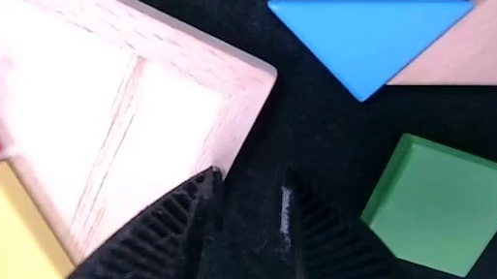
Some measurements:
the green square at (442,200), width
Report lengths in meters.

Looks like 0.035 meters.

